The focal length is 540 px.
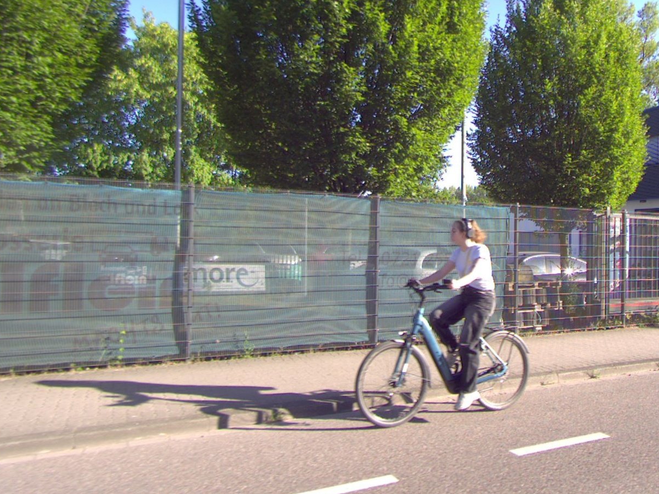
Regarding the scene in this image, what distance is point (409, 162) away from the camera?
8.03 meters

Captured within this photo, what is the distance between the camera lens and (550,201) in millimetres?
9422

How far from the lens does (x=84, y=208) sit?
248 inches

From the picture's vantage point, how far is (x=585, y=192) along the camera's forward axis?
30.3 feet

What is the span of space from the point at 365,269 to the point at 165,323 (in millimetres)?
2690

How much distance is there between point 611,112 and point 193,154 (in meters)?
29.7

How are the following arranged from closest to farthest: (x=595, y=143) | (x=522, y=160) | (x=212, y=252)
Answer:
1. (x=212, y=252)
2. (x=595, y=143)
3. (x=522, y=160)

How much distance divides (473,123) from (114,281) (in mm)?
7708

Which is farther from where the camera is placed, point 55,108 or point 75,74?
point 55,108

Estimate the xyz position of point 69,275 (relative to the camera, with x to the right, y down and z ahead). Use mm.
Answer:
(-2885, 302, 6396)

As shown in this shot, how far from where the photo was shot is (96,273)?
6.40m

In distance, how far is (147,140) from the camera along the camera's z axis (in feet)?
129

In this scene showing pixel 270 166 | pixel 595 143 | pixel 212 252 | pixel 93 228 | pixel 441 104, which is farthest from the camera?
pixel 595 143

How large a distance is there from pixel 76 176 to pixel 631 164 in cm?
894

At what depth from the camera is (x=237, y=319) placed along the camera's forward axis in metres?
6.99

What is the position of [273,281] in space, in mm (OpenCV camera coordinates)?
(-718, 440, 7195)

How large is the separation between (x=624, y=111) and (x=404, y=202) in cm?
448

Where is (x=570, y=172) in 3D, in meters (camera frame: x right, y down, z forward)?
(4.38, -1.31, 9.32)

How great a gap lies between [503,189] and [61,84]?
756 centimetres

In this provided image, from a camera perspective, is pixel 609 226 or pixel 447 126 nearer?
pixel 447 126

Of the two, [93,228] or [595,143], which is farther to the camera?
[595,143]

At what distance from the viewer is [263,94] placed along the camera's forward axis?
7122 millimetres

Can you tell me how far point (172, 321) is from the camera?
22.2ft
